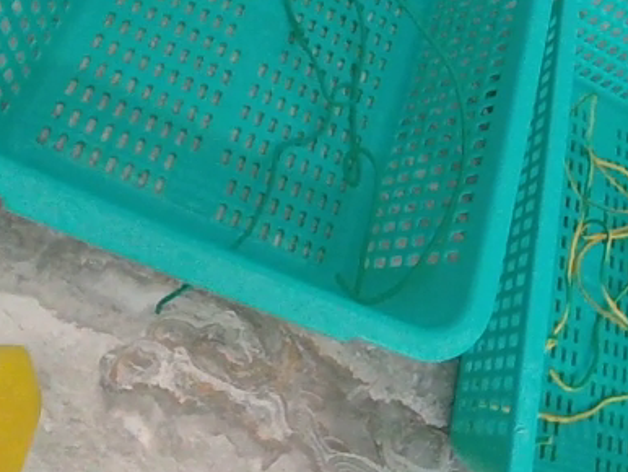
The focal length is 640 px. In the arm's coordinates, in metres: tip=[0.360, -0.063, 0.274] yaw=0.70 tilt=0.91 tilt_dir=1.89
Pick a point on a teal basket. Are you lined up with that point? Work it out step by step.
Teal basket: at (132, 88)
Where the gripper would land, going straight down: (123, 389)
Offset right in the picture ≈ -0.016 m
Offset up in the picture ≈ 0.156 m
Picture right, in the arm's axes = (cos(yaw), sin(yaw)) = (cos(0.70), sin(0.70)) = (0.765, 0.644)
Picture up, in the arm's axes = (-sin(yaw), cos(yaw)) = (-0.644, 0.765)
Move = offset right × picture right + offset up × picture up = -0.016 × (0.765, 0.644) + 0.156 × (-0.644, 0.765) = (-0.113, 0.109) m
Target = tip + move = (0.360, -0.063) + (-0.113, 0.109) = (0.247, 0.046) m
Distance to move = √((-0.113)² + 0.109²) = 0.157 m
Lined up (within 0.02 m)? 0.157 ≥ 0.02, so no
